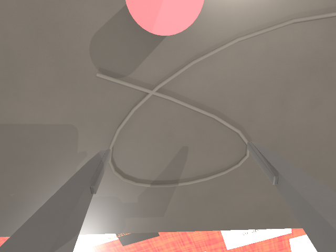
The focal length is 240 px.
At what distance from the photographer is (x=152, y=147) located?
0.23 meters

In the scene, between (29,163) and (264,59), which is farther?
(29,163)

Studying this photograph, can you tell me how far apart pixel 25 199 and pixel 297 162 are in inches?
11.23

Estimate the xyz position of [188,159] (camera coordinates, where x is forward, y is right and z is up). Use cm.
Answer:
(23.6, 2.1, -3.4)

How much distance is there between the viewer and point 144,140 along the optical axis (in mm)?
226

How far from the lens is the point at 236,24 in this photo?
188 millimetres

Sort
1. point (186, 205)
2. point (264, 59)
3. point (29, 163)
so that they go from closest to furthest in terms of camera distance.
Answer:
point (264, 59), point (29, 163), point (186, 205)

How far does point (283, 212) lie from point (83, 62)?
26.1 centimetres

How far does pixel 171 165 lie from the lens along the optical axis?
9.38 inches

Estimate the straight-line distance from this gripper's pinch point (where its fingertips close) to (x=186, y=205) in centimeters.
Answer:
14.1

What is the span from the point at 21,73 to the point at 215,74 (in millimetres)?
163

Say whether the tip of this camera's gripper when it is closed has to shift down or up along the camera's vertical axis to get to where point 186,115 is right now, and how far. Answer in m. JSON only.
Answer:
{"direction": "up", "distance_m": 0.023}

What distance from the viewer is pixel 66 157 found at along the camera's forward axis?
230mm

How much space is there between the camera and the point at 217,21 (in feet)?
0.61

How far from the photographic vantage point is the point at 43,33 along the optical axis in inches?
7.30

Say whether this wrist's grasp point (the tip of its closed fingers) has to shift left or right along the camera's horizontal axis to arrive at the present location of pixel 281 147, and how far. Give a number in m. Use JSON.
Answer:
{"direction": "right", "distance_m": 0.106}

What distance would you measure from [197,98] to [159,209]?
0.13 m

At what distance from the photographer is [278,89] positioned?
210mm

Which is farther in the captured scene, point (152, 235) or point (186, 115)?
point (152, 235)

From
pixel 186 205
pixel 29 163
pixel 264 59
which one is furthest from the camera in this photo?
pixel 186 205

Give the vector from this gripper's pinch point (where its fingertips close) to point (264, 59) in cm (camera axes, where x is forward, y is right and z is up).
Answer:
(6.1, 7.4, 6.9)

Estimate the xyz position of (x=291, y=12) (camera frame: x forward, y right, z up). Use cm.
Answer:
(18.6, 9.7, 8.9)

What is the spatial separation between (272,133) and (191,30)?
0.403 feet

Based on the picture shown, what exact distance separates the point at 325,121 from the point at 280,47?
8.7 centimetres

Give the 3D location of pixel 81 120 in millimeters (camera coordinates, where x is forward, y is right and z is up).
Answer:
(215, -79, 5)

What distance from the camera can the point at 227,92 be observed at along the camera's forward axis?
210mm

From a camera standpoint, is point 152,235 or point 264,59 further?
point 152,235
